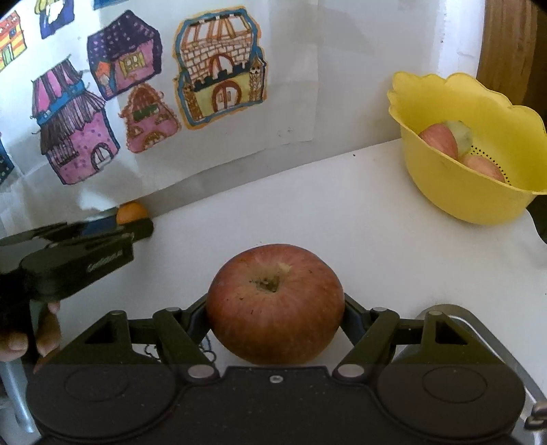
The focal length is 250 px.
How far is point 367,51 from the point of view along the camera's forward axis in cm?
22.1

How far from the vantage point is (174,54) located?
155mm

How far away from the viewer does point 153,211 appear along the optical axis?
0.245 m

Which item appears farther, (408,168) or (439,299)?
(408,168)

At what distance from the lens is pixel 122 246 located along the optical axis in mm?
150

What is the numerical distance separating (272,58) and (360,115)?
138 mm

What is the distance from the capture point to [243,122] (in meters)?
0.225

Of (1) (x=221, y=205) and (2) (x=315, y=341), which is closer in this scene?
(2) (x=315, y=341)

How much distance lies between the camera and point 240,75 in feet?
0.629

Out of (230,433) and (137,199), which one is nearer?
(230,433)

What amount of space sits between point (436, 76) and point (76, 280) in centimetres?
41.3

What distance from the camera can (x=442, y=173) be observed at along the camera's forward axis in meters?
0.183

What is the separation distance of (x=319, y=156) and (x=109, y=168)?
231 millimetres

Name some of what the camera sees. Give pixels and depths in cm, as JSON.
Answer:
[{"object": "yellow colander bowl", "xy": [471, 192], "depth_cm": 16.9}, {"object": "large red apple", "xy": [275, 301], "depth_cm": 9.5}, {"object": "white table", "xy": [324, 204], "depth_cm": 24.3}]

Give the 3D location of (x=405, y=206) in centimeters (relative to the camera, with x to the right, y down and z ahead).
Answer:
(13.2, -2.9, 23.5)

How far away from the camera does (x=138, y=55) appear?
142mm

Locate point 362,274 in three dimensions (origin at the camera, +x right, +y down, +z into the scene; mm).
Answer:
(68, 30, 191)

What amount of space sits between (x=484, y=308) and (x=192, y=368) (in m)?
0.220
